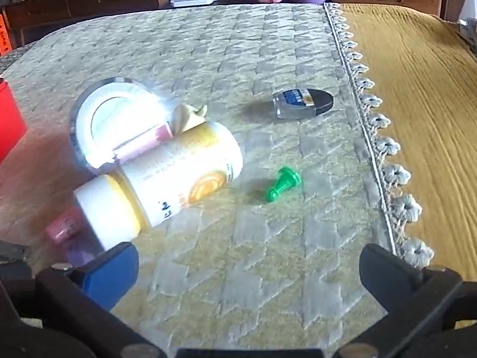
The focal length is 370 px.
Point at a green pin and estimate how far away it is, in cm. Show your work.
Pixel: (287, 181)
Endpoints: (267, 191), (296, 172)
Apparent size = sqrt((296 - 267)**2 + (191 - 172)**2) = 35 px
Actual size ~ 2.4 cm
Depth = focal length * actual size / apparent size = 370 * 2.4 / 35 = 25.4 cm
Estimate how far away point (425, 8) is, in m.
1.390
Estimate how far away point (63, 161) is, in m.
0.298
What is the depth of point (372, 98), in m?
0.337
